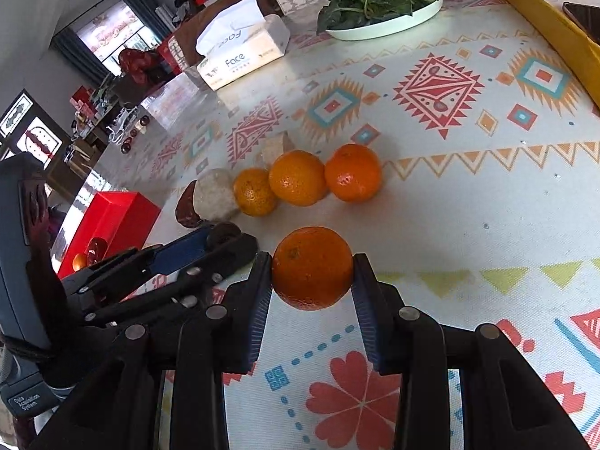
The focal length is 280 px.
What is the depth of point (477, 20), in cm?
21.5
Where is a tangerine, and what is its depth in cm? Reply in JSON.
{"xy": [312, 267], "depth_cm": 10.1}
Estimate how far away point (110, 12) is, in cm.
415.6
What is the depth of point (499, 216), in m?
0.113
